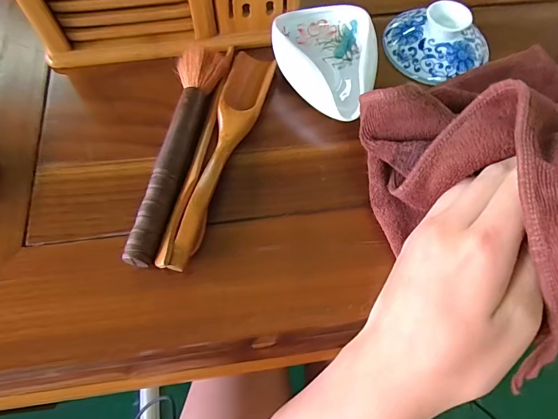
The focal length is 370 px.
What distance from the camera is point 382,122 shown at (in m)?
0.221

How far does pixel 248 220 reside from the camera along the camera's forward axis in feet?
0.757

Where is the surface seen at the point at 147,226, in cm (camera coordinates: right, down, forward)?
(-7.5, 1.0, 21.3)

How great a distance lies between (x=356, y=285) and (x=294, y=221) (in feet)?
0.176

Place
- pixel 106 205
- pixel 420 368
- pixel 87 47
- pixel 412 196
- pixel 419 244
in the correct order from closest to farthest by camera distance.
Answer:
pixel 420 368 → pixel 419 244 → pixel 412 196 → pixel 106 205 → pixel 87 47

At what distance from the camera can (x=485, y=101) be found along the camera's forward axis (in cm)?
20.6

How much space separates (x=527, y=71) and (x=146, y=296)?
314mm

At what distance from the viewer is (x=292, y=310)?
0.211 metres

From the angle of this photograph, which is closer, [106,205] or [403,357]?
[403,357]

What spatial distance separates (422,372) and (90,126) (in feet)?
0.819

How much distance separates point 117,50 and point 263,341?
0.265 meters

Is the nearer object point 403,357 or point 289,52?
point 403,357

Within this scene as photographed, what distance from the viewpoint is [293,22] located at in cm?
28.4

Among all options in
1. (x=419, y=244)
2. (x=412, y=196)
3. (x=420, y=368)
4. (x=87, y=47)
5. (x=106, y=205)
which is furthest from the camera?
(x=87, y=47)

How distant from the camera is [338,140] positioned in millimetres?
263

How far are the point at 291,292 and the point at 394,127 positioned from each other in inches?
4.53

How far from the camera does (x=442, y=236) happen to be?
17.6 centimetres

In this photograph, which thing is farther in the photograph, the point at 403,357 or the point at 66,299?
the point at 66,299

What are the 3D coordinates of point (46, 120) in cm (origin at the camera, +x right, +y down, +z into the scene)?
(-16.2, -6.2, 26.2)

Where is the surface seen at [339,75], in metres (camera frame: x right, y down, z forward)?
(0.046, -0.100, 0.280)

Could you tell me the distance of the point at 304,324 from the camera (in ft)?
0.684

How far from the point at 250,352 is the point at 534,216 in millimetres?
257

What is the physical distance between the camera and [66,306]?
8.34 inches
